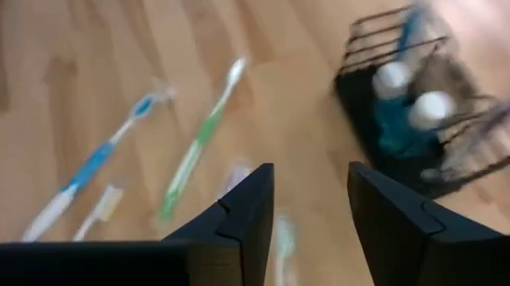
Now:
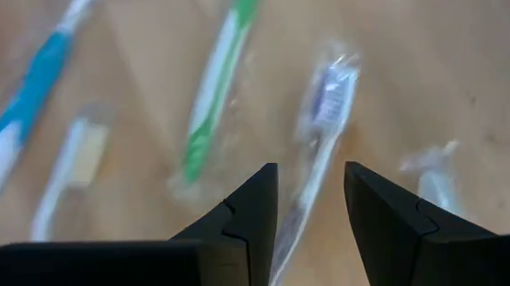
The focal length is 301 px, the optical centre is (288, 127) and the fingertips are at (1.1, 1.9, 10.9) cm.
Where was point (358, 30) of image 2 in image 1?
[254, 152]
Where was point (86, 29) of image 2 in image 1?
[122, 143]
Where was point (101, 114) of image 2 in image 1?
[121, 183]
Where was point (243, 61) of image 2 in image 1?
[198, 162]
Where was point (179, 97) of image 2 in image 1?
[164, 176]
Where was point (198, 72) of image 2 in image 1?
[176, 165]
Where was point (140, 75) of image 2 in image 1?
[146, 166]
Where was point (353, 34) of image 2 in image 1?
[251, 154]
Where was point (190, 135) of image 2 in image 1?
[167, 195]
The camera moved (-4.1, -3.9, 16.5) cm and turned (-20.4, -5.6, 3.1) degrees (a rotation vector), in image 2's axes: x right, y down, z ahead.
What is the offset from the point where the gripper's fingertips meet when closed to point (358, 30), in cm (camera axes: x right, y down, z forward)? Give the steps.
Same point in image 1: (254, 152)
Lens distortion: small
Corrected for the turn = (254, 152) rotated by (20.4, 5.6, -3.1) degrees = (282, 44)
Shift in x = 282 − 358 = -76 px
Pixels from centre = 282 − 288 = -6 px
Depth = (focal length × move right − pixels from centre × move ahead) ÷ shift = (301 × (-4.1) − (-6) × 16.5) ÷ (-76) = (-1234.1 − (-99)) ÷ (-76) = -1135.1 ÷ (-76) = 14.9 cm
Right of the camera = (x − centre x) × depth ÷ focal length = (358 − 288) × 14.9 ÷ 301 = 3.5 cm
Down from the camera = (y − centre y) × depth ÷ focal length = (30 − 127) × 14.9 ÷ 301 = -4.8 cm
Offset = (right, down, depth) − fingertips = (3.5, -4.8, 14.9) − (1.1, 1.9, 10.9) = (2.4, -6.7, 4.0) cm
Between the fingers? no
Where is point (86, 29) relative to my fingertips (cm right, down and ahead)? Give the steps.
Same point in image 1: (122, 143)
Lens distortion: small
Corrected for the turn = (122, 143) rotated by (20.4, 5.6, -3.1) degrees = (151, 43)
Shift in x = 151 − 86 = 65 px
Pixels from centre = 151 − 288 = -137 px
Depth = (focal length × move right − pixels from centre × move ahead) ÷ shift = (301 × (-4.1) − (-137) × 16.5) ÷ 65 = (-1234.1 − (-2260.5)) ÷ 65 = 1026.4 ÷ 65 = 15.8 cm
Right of the camera ≈ -10.8 cm
Down from the camera ≈ -5.2 cm
Offset = (right, down, depth) − fingertips = (-10.8, -5.2, 15.8) − (1.1, 1.9, 10.9) = (-11.9, -7.1, 4.9) cm
Between the fingers? no
